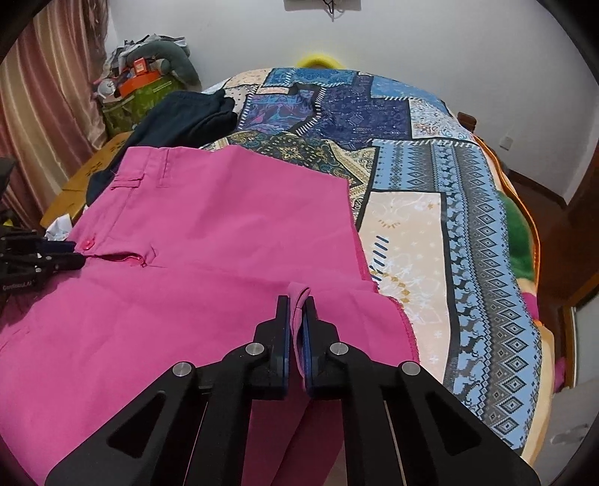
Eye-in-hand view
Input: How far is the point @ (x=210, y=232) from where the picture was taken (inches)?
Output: The depth is 7.8 inches.
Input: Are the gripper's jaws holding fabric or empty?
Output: Holding fabric
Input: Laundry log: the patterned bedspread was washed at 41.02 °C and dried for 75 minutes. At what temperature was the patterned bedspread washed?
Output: 41.02 °C
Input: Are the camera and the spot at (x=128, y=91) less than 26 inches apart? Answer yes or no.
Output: no
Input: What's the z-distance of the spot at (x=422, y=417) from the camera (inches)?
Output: Maybe 1.7 inches.
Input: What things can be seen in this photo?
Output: Pink garment, patchwork bedspread, dark cloth, curtain, pile of items, black gripper, wall
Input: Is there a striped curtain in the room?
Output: Yes, on the left.
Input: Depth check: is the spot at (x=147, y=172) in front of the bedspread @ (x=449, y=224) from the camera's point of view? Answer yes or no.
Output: no
